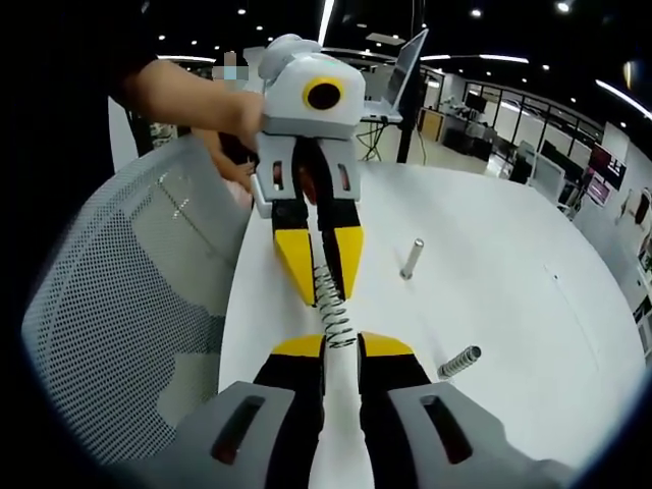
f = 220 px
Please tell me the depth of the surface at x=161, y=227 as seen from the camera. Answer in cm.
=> Depth: 17.7 centimetres.
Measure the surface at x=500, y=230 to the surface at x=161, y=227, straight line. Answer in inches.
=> Looks like 23.1 inches.
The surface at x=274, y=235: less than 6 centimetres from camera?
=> No
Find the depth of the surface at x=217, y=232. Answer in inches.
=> About 10.4 inches from the camera.
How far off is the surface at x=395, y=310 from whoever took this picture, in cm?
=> It's roughly 22.8 centimetres from the lens.
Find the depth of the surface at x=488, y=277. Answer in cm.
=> Approximately 27.0 centimetres.
